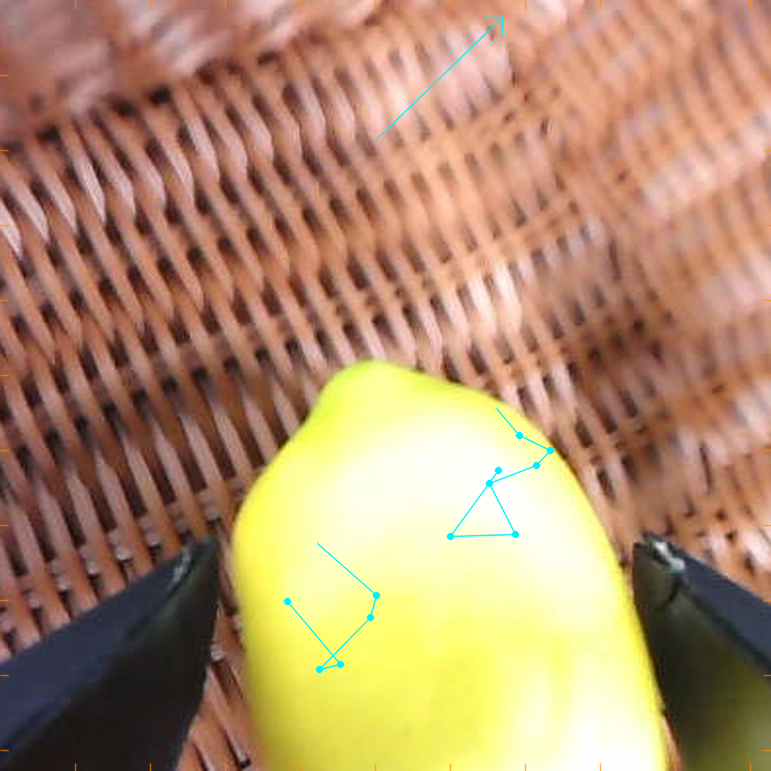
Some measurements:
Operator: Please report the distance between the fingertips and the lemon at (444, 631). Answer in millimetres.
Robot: around 30 millimetres
